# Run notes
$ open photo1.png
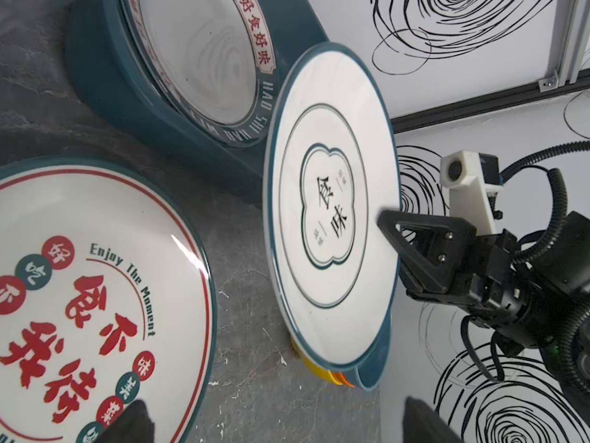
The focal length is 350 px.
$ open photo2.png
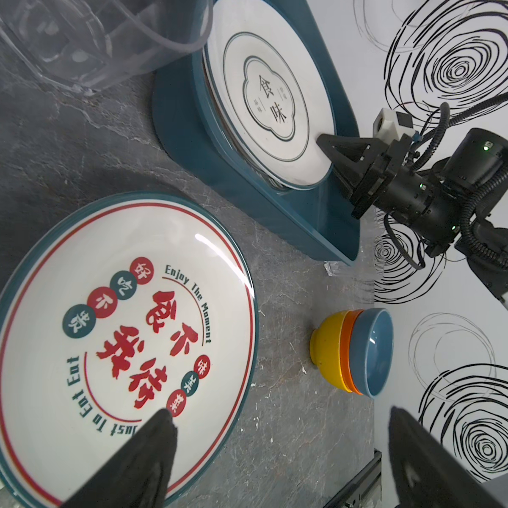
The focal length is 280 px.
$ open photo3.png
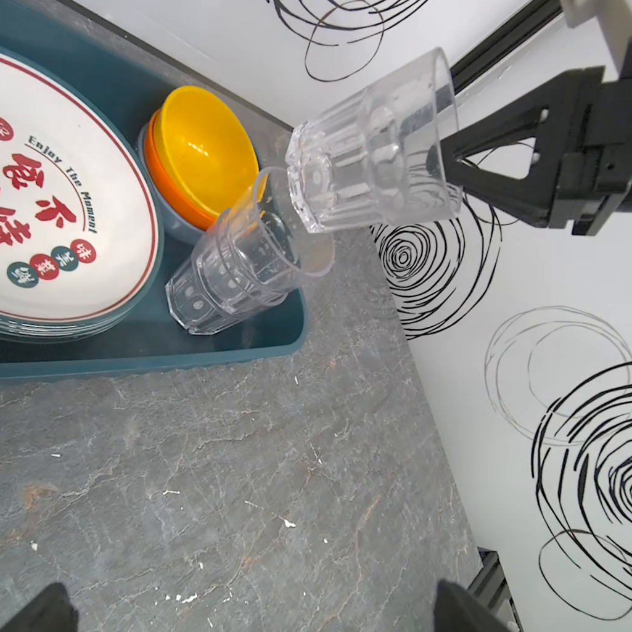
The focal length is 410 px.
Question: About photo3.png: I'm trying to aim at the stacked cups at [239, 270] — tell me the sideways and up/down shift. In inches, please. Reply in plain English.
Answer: 0.3 in to the left and 0.2 in up to line up with the stacked cups at [239, 270].

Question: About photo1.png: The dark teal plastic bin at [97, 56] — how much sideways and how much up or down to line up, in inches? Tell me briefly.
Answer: Slide 3.9 in to the left and 3.0 in up.

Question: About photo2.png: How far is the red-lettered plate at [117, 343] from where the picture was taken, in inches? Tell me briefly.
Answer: Estimated at 7.2 in.

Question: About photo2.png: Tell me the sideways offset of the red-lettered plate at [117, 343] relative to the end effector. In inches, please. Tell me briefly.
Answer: 4.2 in to the left, roughly.

